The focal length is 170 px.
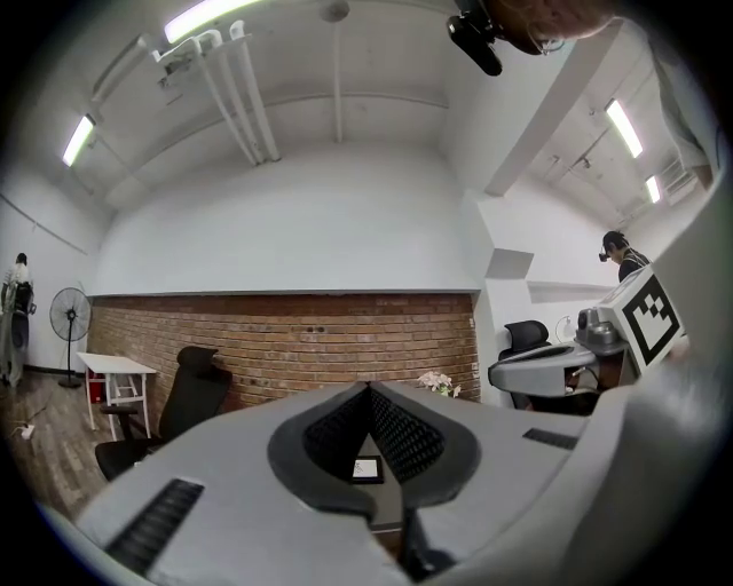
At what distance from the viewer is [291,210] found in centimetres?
117.8

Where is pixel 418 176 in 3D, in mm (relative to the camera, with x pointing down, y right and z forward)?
(-1066, 465, 1370)

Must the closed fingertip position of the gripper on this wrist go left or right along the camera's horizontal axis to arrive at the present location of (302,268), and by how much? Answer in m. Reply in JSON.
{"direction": "left", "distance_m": 0.414}

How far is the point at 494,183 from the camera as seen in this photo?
0.996 m

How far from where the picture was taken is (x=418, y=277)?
3.490 feet

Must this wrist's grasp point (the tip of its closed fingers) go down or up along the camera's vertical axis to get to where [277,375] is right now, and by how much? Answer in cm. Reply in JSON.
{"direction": "down", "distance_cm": 47.2}

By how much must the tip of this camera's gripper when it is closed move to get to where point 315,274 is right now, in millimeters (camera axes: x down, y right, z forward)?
(-171, -329, 922)

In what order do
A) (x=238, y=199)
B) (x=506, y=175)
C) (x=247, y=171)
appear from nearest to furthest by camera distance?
(x=506, y=175) < (x=238, y=199) < (x=247, y=171)

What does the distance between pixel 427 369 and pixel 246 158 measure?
268.6 cm

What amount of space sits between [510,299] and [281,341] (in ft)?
5.120

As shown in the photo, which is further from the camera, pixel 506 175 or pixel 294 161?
pixel 294 161

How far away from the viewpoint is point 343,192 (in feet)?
4.102

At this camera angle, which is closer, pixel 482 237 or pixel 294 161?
pixel 482 237

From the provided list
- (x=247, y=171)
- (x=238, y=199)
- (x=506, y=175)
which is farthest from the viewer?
(x=247, y=171)

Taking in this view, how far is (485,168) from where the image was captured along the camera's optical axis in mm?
996

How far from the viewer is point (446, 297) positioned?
118.2 cm

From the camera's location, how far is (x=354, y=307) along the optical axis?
1.128m

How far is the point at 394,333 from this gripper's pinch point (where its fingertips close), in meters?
1.014

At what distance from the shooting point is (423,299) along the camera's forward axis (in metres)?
1.169

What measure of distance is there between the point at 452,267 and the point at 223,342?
1.688 metres

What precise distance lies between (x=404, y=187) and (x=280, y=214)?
3.395ft

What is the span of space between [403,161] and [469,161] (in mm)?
613

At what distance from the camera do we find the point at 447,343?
108.1cm

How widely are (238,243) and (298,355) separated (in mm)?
922

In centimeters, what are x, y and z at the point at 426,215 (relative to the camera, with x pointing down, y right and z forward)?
(-59.7, 45.3, 122.5)

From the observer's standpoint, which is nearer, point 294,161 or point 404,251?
point 404,251

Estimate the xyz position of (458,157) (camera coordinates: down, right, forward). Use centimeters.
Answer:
(-129.5, 86.4, 127.8)
